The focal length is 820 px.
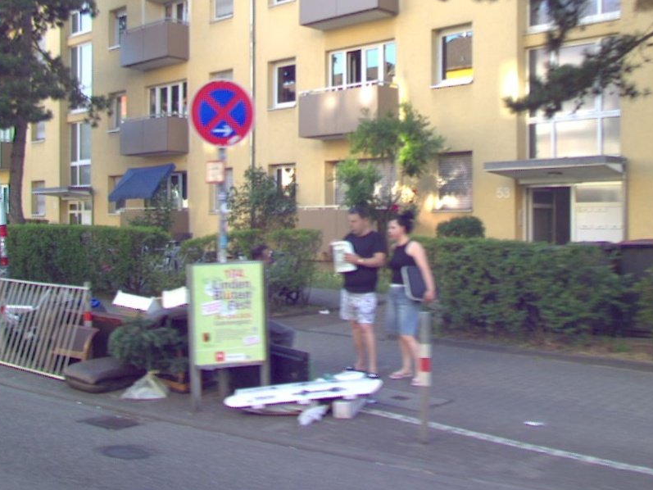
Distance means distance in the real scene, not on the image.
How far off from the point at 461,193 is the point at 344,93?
3587mm

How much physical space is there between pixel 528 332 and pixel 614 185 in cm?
792

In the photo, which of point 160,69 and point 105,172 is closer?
point 160,69

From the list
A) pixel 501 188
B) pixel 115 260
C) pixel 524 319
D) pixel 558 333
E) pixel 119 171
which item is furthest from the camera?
pixel 119 171

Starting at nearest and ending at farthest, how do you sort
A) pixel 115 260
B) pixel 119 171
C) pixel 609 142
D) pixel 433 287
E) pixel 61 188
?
pixel 433 287
pixel 115 260
pixel 609 142
pixel 119 171
pixel 61 188

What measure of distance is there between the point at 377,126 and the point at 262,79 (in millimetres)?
6028

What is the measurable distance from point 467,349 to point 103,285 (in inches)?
306

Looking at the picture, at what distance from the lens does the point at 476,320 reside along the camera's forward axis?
984 cm

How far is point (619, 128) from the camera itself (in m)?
16.2

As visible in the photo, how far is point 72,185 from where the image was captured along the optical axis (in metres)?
30.0

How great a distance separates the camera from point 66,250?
50.5ft

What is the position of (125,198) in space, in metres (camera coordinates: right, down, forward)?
(-6.08, -1.36, 24.42)

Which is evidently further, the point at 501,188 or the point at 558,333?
the point at 501,188

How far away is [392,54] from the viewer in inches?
759

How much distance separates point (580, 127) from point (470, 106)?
94.1 inches

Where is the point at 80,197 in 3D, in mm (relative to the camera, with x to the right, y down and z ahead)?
(-8488, -1595, 27808)

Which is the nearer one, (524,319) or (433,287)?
(433,287)

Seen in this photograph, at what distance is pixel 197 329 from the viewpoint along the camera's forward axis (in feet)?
25.3

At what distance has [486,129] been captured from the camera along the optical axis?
1763 cm

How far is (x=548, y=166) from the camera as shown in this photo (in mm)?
15551

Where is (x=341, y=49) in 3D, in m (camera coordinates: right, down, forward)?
(0.37, -4.76, 20.35)

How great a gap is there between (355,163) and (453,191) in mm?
2697

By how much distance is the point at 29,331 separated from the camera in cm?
921
